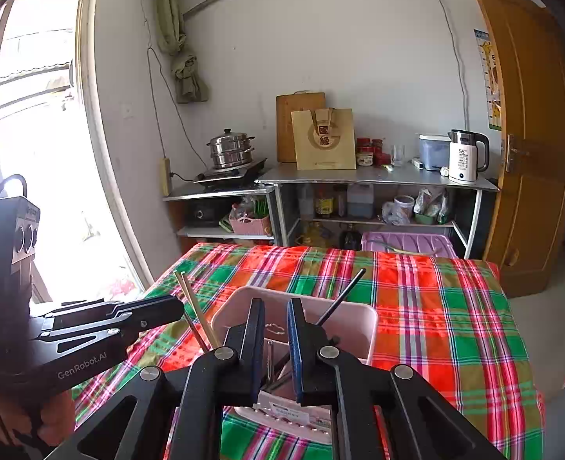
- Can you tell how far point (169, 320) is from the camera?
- ~0.15 m
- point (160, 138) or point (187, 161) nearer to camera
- point (160, 138)
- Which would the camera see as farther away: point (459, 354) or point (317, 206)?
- point (317, 206)
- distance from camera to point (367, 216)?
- ~1.38 m
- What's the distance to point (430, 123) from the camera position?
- ~1.14 m
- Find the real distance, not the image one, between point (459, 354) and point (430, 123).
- ~1.36 m
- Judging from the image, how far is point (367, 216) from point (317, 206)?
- ~0.31 m
